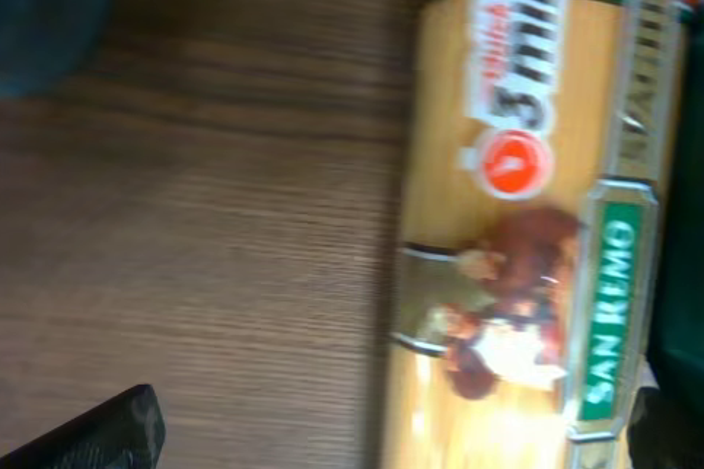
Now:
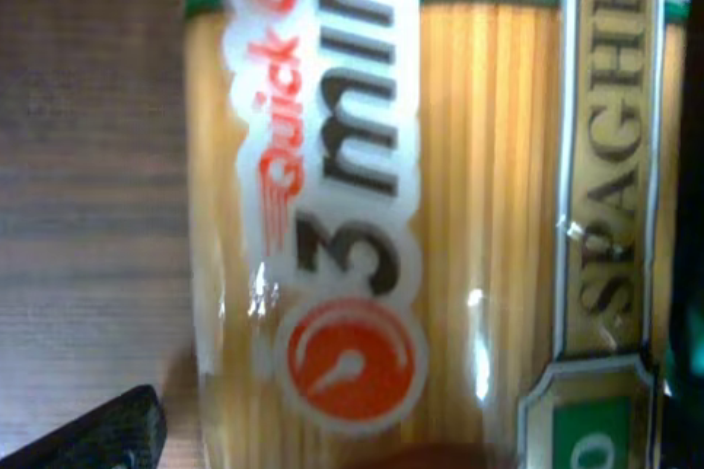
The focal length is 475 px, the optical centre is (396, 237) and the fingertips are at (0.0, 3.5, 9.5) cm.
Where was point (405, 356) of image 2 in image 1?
[540, 163]
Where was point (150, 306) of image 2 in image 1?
[358, 156]
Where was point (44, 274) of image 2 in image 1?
[299, 131]
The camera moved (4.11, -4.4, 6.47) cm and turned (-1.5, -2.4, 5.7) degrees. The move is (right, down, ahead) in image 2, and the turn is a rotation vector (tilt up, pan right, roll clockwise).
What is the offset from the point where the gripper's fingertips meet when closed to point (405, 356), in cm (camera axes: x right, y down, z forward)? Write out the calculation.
In image 1: (540, 163)
Lens distortion: small
Corrected for the turn = (540, 163) rotated by (1.5, 2.4, -5.7) degrees = (554, 134)
Shift in y = 134 - 356 = -222 px
Pixels from centre = 134 - 237 = -103 px
Depth = (focal length * move down - pixels from centre * move ahead) / shift = (475 * (-4.4) - (-103) * 6.47) / (-222) = (-2090 - (-666.41)) / (-222) = -1423.59 / (-222) = 6.4 cm
Right of the camera = (x - centre x) * depth / focal length = (405 - 396) * 6.4 / 475 = 0.1 cm
Down from the camera = (y - centre y) * depth / focal length = (356 - 237) * 6.4 / 475 = 1.6 cm
Offset = (right, down, depth) - fingertips = (0.1, 1.6, 6.4) - (0.0, 3.5, 9.5) = (0.1, -1.9, -3.1) cm
Would closing now pinch that exact spot? no
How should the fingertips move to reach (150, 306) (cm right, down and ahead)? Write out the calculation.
In image 1: (358, 156)
Lens distortion: small
Corrected for the turn = (358, 156) rotated by (1.5, 2.4, -5.7) degrees = (369, 147)
Shift in x = 369 - 150 = 219 px
Pixels from centre = 369 - 396 = -27 px
Depth = (focal length * move right - pixels from centre * move ahead) / shift = (475 * 4.11 - (-27) * 6.47) / 219 = (1952.25 - (-174.69)) / 219 = 2126.94 / 219 = 9.7 cm
Right of the camera = (x - centre x) * depth / focal length = (150 - 396) * 9.7 / 475 = -5.0 cm
Down from the camera = (y - centre y) * depth / focal length = (306 - 237) * 9.7 / 475 = 1.4 cm
Offset = (right, down, depth) - fingertips = (-5.0, 1.4, 9.7) - (0.0, 3.5, 9.5) = (-5.0, -2.1, 0.2) cm
Would closing now pinch that exact spot? no
